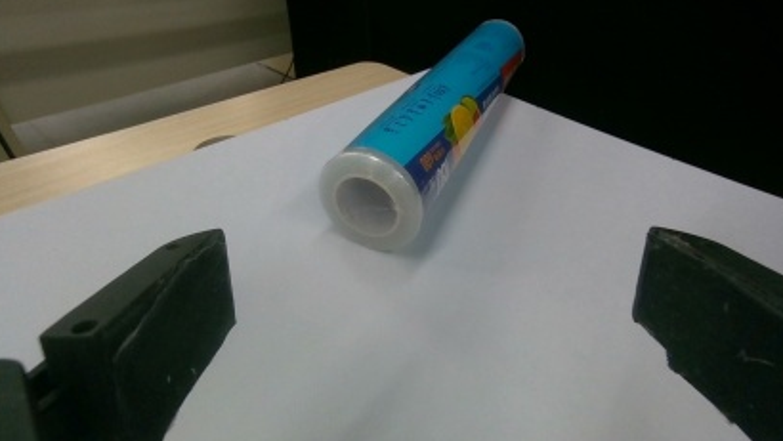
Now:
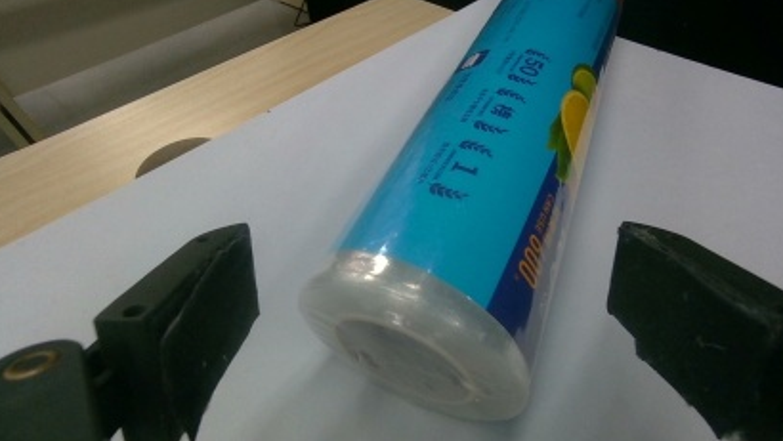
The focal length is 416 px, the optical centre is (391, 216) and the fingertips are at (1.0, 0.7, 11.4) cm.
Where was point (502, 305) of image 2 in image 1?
[412, 170]
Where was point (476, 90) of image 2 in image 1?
[411, 98]
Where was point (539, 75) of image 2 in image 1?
[443, 95]
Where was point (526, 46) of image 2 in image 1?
[438, 83]
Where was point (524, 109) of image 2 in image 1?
[431, 107]
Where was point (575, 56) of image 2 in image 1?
[465, 91]
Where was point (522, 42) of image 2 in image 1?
[437, 81]
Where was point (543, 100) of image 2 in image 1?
[442, 105]
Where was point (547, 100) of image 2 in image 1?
[444, 105]
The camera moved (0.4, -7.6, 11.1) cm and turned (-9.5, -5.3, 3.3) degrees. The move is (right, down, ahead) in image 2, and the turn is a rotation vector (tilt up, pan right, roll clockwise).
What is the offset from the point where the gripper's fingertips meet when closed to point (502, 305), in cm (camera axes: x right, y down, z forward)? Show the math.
In image 1: (412, 170)
Lens distortion: small
Corrected for the turn = (412, 170) rotated by (9.5, 5.3, -3.3) degrees = (447, 95)
Shift in y = 95 − 305 = -210 px
Pixels from centre = 95 − 216 = -121 px
Depth = (focal length × move down − pixels from centre × move ahead) / shift = (416 × (-7.6) − (-121) × 11.1) / (-210) = (-3161.6 − (-1343.1)) / (-210) = -1818.5 / (-210) = 8.7 cm
Right of the camera = (x − centre x) × depth / focal length = (502 − 391) × 8.7 / 416 = 2.3 cm
Down from the camera = (y − centre y) × depth / focal length = (305 − 216) × 8.7 / 416 = 1.9 cm
Offset = (right, down, depth) − fingertips = (2.3, 1.9, 8.7) − (1.0, 0.7, 11.4) = (1.3, 1.2, -2.7) cm
Would the fingertips close on that exact spot? maybe
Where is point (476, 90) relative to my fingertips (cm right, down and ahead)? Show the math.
In image 1: (411, 98)
Lens distortion: small
Corrected for the turn = (411, 98) rotated by (9.5, 5.3, -3.3) degrees = (443, 15)
Shift in y = 15 − 90 = -75 px
Pixels from centre = 15 − 216 = -201 px
Depth = (focal length × move down − pixels from centre × move ahead) / shift = (416 × (-7.6) − (-201) × 11.1) / (-75) = (-3161.6 − (-2231.1)) / (-75) = -930.5 / (-75) = 12.4 cm
Right of the camera = (x − centre x) × depth / focal length = (476 − 391) × 12.4 / 416 = 2.5 cm
Down from the camera = (y − centre y) × depth / focal length = (90 − 216) × 12.4 / 416 = -3.8 cm
Offset = (right, down, depth) − fingertips = (2.5, -3.8, 12.4) − (1.0, 0.7, 11.4) = (1.5, -4.5, 1.0) cm
Would the fingertips close on that exact spot? no
